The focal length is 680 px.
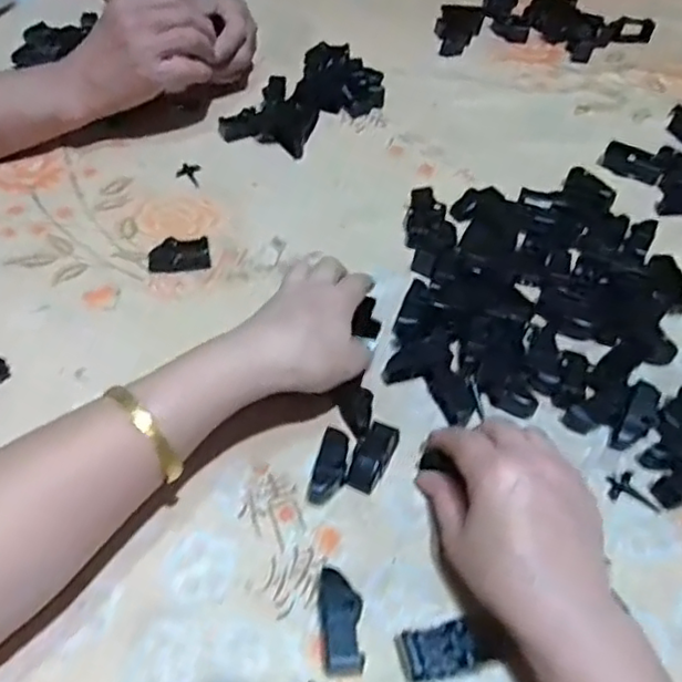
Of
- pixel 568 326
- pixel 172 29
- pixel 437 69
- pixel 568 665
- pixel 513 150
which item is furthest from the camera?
pixel 437 69

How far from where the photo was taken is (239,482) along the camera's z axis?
0.40m

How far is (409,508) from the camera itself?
399mm

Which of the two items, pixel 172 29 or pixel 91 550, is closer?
pixel 91 550

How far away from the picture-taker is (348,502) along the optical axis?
0.40 meters

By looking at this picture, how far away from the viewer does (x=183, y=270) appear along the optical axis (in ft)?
1.70

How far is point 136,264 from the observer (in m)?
0.53

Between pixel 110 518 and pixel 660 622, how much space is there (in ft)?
0.93

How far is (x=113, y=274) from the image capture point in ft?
1.71

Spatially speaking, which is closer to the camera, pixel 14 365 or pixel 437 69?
pixel 14 365

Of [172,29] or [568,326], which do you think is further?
[172,29]

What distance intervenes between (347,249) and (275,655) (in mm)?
311

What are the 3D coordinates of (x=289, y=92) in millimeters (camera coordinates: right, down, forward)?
(-54, -254, 693)

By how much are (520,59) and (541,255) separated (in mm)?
357

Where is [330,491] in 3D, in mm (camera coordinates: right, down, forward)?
(-7, 87, 397)

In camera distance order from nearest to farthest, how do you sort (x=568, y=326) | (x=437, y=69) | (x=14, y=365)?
(x=14, y=365), (x=568, y=326), (x=437, y=69)

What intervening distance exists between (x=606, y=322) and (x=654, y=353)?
3.7 centimetres

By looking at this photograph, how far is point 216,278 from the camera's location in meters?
0.52

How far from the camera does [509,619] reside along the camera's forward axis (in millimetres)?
321

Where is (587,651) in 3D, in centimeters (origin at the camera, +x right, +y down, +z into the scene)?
(10.3, 13.1, 30.2)

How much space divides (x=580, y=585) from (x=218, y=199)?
1.366 ft

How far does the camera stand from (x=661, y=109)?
2.375 ft

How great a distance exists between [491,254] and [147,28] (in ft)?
1.15
